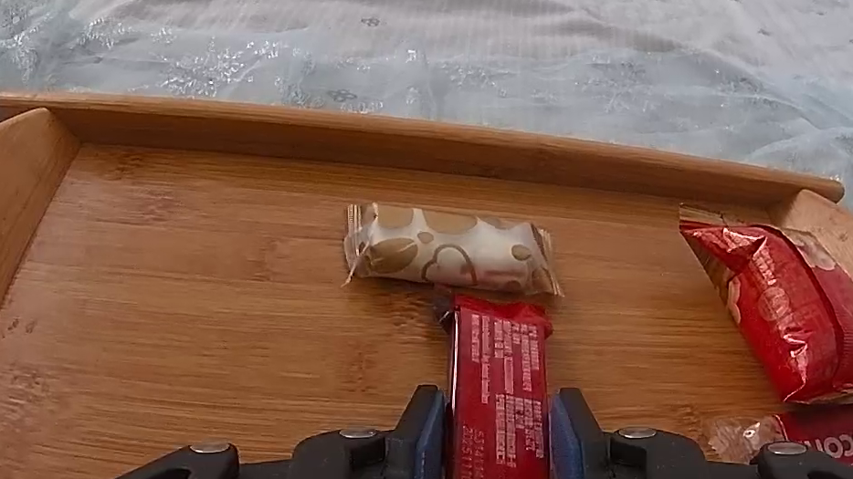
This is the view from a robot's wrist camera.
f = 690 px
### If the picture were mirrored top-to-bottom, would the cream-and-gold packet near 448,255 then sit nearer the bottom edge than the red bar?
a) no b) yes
b)

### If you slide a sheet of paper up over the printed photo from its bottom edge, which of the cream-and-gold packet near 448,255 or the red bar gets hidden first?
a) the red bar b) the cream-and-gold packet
a)

